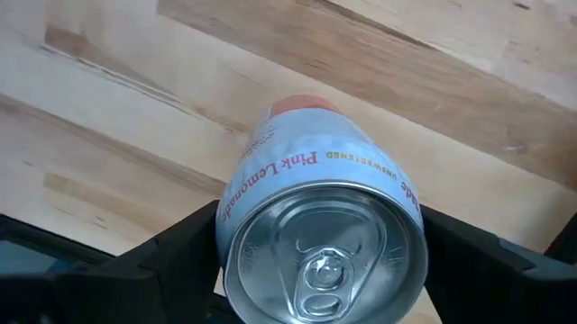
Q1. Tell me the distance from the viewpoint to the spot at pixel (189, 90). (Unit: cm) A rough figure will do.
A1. 19cm from the camera.

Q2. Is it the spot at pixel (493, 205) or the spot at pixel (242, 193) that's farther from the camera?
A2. The spot at pixel (493, 205) is the farther one.

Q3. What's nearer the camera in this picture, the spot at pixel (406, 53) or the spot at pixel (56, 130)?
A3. Looks like the spot at pixel (406, 53).

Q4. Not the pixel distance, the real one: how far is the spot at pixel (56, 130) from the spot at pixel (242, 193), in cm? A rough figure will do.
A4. Somewhere around 19cm.

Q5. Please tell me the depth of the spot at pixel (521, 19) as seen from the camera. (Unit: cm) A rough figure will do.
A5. About 16cm from the camera.

